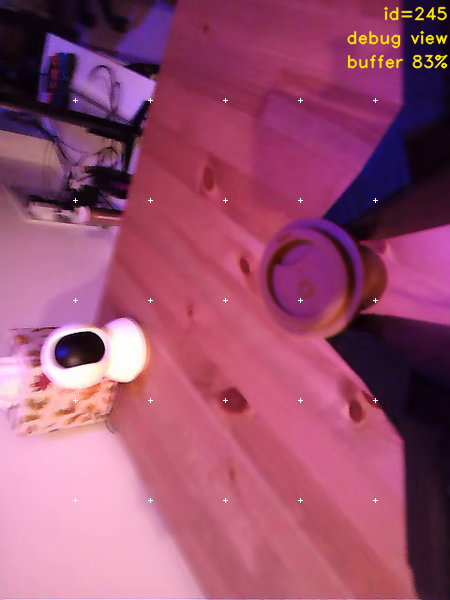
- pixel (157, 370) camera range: 53.1 cm
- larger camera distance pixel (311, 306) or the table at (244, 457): the table at (244, 457)
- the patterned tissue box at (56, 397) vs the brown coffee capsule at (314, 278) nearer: the brown coffee capsule
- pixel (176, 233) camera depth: 49.3 cm
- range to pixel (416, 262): 28.4 cm
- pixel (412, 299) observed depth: 28.7 cm
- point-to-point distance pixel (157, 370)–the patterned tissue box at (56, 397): 14.9 cm
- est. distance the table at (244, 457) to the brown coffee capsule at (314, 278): 35.5 cm
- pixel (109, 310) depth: 62.7 cm
